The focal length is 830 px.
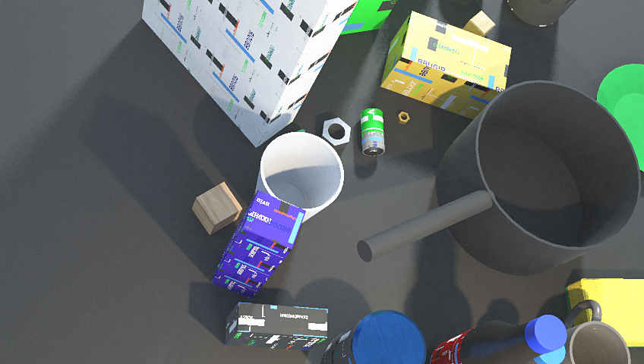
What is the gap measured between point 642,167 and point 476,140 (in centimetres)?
29.6

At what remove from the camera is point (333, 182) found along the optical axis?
2.798 feet

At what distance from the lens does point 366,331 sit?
77.4cm

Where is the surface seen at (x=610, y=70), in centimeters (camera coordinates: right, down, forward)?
(39.1, -15.2, 111.9)

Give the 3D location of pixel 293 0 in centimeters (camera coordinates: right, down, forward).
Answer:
(-2.4, -15.5, 70.4)

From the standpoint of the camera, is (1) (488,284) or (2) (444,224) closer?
(2) (444,224)

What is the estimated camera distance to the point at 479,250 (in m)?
0.937

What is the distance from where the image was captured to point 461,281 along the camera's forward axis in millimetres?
943

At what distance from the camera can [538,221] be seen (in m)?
0.995

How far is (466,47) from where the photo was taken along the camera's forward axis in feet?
3.191

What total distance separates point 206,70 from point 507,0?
43.9cm

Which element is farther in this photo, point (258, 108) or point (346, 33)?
point (346, 33)

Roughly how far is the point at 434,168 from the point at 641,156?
11.47 inches

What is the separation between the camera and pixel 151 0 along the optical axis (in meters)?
0.909

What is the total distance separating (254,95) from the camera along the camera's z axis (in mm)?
863

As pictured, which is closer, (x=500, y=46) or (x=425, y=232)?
(x=425, y=232)

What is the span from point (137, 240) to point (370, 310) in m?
0.260
